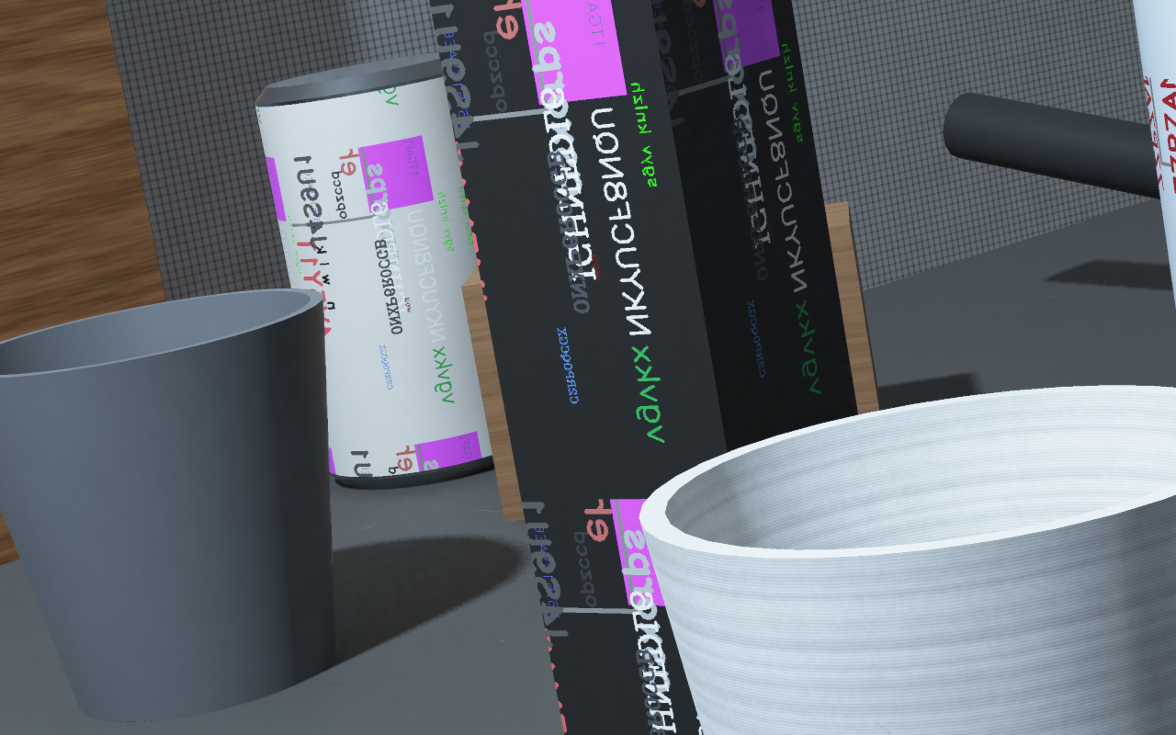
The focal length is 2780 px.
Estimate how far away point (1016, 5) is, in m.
3.733
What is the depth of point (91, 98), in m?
1.942
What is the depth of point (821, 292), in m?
0.460
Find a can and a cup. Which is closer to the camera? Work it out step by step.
Can: at (381, 265), depth ≈ 80.6 cm
Cup: at (175, 499), depth ≈ 60.6 cm
Depths: 60.6 < 80.6
Answer: cup
